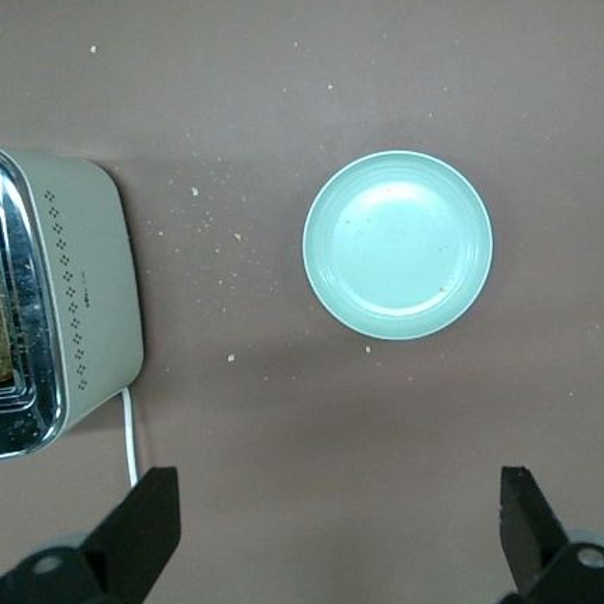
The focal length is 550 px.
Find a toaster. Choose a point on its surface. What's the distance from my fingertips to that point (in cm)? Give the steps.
Where the fingertips would meet: at (342, 478), depth ≈ 16.4 cm
Toaster: at (48, 217), depth ≈ 42.9 cm
Ahead = object depth - fingertip depth = 42.9 - 16.4 = 26.5 cm
Right of the fingertips ≈ -24.9 cm
Down from the fingertips ≈ -10.5 cm
Total distance = sqrt(ahead^2 + right^2 + down^2) = sqrt(26.5^2 + (-24.9)^2 + (-10.5)^2) = 37.8 cm
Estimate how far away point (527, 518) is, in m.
0.12
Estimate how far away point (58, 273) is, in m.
0.43
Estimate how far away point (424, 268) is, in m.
0.59
